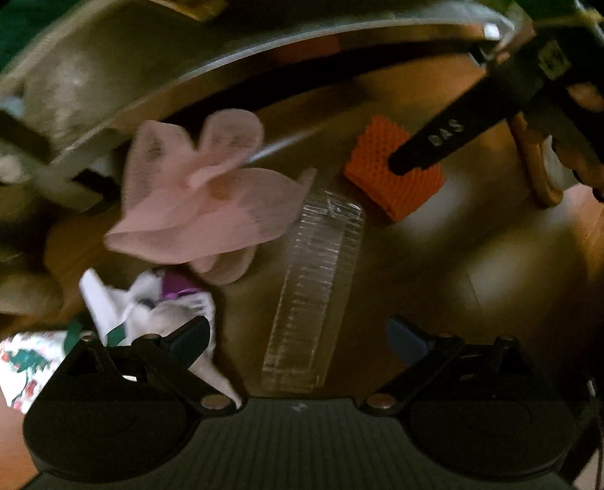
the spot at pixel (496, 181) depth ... 25.8 cm.
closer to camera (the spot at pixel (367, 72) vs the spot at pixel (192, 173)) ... The spot at pixel (192, 173).
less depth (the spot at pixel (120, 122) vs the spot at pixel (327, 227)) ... The spot at pixel (120, 122).
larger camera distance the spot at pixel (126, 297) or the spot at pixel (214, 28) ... The spot at pixel (126, 297).
